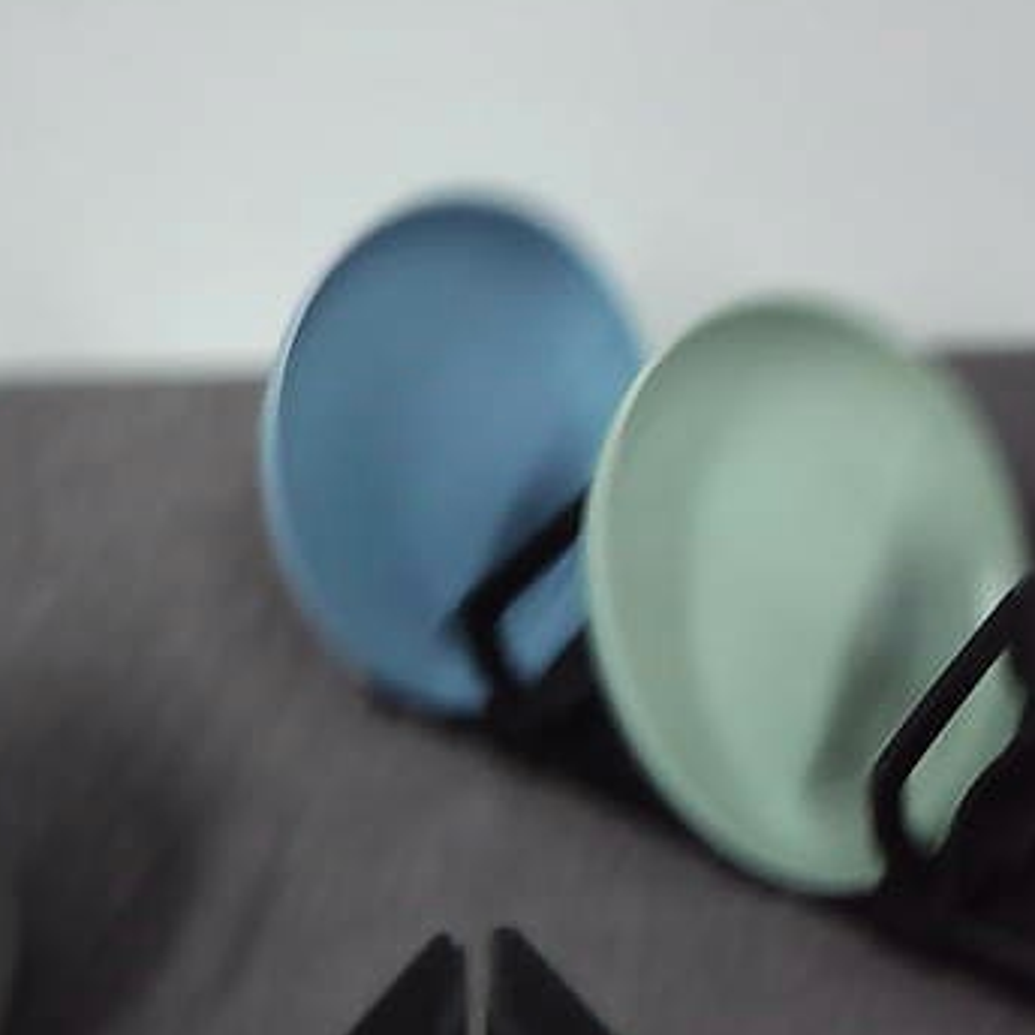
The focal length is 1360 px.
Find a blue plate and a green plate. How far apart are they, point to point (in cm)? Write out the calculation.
Blue plate: pixel (455, 368), depth ≈ 53.8 cm
Green plate: pixel (801, 512), depth ≈ 47.5 cm
Gap in the image plane ≈ 13.7 cm
Depth gap = 53.8 − 47.5 = 6.3 cm
Distance = √(gap in the image plane² + depth gap²) = √(13.7² + 6.3²) = 15.1 cm
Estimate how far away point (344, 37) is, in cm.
70.0
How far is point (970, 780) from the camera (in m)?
0.474
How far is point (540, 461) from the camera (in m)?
0.568
